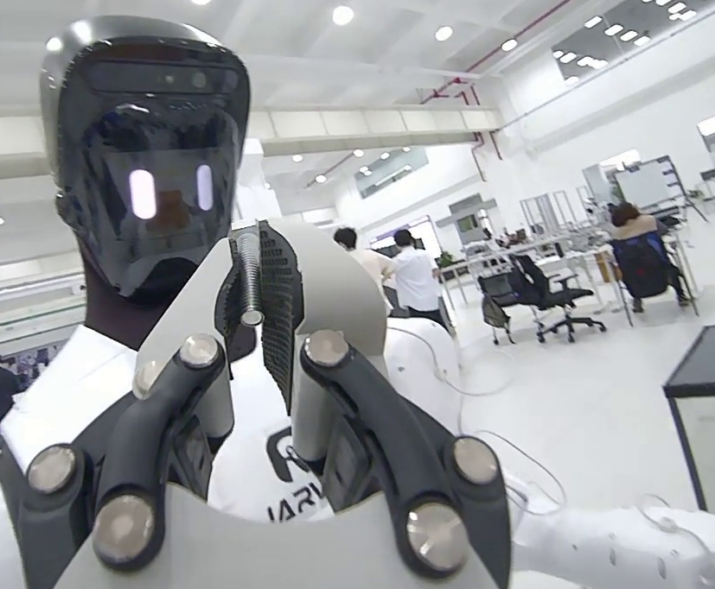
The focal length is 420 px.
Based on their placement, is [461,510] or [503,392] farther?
[503,392]

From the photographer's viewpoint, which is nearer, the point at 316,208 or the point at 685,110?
the point at 685,110

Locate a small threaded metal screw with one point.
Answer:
(247, 278)

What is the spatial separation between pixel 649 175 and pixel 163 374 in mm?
5129

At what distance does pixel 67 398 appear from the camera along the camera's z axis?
0.274 meters

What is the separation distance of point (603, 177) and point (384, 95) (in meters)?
3.205

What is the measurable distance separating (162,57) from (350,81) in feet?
19.675

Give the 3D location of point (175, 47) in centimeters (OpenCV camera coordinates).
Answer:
(-13.0, -17.5, 25.9)

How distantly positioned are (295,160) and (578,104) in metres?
3.892

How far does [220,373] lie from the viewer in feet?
0.274

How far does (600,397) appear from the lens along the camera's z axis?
111.04 inches

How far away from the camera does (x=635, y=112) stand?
16.380 ft

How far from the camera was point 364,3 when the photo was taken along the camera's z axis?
4.434 meters

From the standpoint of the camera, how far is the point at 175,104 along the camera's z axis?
0.281 meters

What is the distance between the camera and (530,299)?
3522mm

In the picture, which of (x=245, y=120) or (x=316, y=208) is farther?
(x=316, y=208)

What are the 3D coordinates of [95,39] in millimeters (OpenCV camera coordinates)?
(-175, -170, 232)

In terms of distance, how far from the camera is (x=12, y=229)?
16.065 ft
